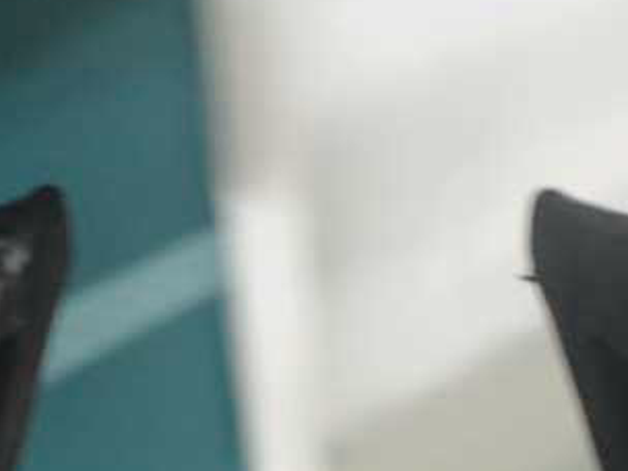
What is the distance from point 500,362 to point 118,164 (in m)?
0.125

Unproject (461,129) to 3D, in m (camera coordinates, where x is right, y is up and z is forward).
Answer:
(0.030, 0.022, 0.268)

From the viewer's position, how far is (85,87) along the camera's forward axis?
20.5cm

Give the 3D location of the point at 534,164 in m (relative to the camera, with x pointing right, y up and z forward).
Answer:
(0.048, 0.016, 0.288)

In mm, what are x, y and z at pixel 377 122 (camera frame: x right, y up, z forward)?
(12, 22, 251)

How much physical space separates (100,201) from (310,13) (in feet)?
0.164

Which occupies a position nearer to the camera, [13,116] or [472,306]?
[13,116]

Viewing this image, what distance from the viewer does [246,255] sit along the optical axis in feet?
0.797

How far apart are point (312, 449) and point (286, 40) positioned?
9.0 centimetres

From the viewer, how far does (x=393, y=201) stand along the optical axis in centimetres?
26.3

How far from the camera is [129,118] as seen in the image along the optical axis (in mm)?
213

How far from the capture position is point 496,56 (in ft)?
0.873

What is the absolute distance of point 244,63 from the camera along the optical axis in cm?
22.4

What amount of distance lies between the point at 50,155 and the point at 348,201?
2.69 inches

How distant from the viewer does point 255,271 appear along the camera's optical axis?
9.65 inches

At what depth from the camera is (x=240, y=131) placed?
23.0 cm

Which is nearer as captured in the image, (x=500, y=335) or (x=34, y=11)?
(x=34, y=11)

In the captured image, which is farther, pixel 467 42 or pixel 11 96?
pixel 467 42

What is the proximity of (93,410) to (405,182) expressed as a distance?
0.251 feet

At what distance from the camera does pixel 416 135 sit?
26.0 centimetres

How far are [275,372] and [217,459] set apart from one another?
2.1 cm
